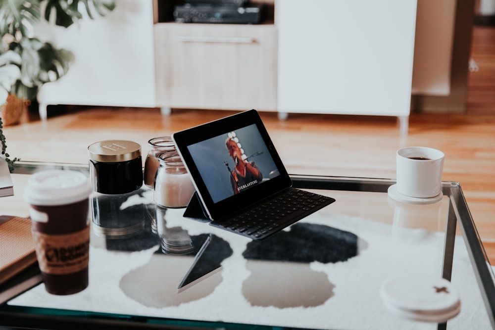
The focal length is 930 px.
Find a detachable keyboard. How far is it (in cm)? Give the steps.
Pixel: (274, 213)
Edges: (211, 224), (333, 199)
Apparent size = sqrt((333 - 211)**2 + (224 - 199)**2) = 125 px
Physical size ~ 20.3 cm
Depth = focal length * physical size / apparent size = 930 * 20.3 / 125 = 151.0 cm
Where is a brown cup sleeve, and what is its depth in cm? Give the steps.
Pixel: (62, 252)
Edges: (36, 253), (88, 250)
Apparent size = sqrt((88 - 36)**2 + (253 - 250)**2) = 52 px
Physical size ~ 7.2 cm
Depth = focal length * physical size / apparent size = 930 * 7.2 / 52 = 128.8 cm
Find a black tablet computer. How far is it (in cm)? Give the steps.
Pixel: (234, 167)
Edges: (195, 127), (287, 225)
Apparent size = sqrt((287 - 195)**2 + (225 - 127)**2) = 134 px
Physical size ~ 22.1 cm
Depth = focal length * physical size / apparent size = 930 * 22.1 / 134 = 153.4 cm
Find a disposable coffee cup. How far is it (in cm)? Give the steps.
Pixel: (61, 228)
Edges: (55, 169), (67, 293)
Apparent size = sqrt((67 - 55)**2 + (293 - 169)**2) = 125 px
Physical size ~ 16.7 cm
Depth = focal length * physical size / apparent size = 930 * 16.7 / 125 = 124.2 cm
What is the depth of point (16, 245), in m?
1.41
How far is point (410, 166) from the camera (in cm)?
158.9
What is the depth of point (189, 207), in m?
1.51
